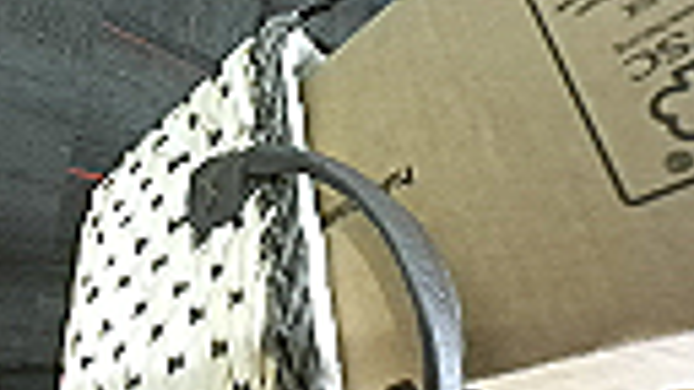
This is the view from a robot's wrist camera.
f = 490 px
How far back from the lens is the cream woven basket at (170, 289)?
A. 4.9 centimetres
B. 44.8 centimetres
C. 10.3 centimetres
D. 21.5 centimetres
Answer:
D
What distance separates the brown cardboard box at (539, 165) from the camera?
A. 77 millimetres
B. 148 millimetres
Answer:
B
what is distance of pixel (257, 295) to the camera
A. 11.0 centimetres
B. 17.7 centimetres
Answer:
B
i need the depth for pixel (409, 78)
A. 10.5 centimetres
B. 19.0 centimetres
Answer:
B
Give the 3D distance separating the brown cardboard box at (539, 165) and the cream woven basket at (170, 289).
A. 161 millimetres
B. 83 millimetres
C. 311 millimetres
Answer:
A
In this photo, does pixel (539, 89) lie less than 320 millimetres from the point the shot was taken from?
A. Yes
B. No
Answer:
A
